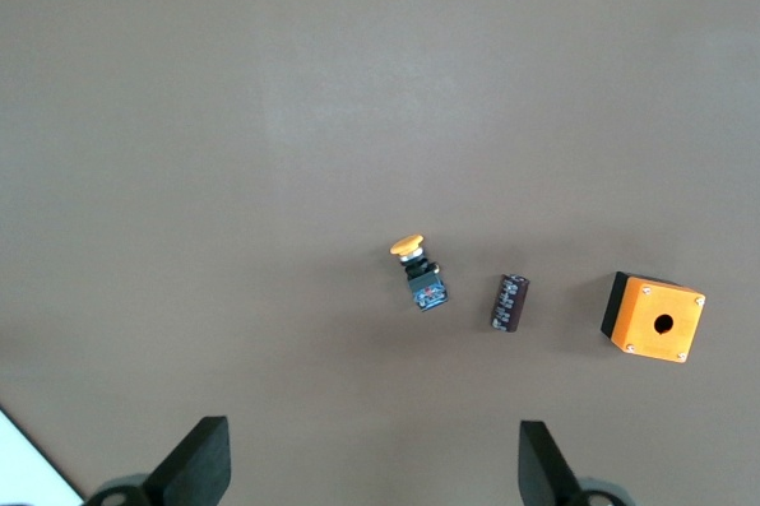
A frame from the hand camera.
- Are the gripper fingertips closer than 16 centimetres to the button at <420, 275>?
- no
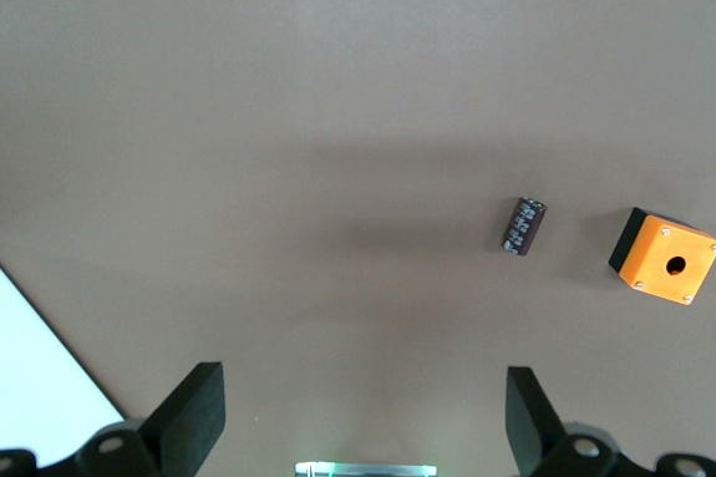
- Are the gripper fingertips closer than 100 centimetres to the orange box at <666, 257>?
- yes
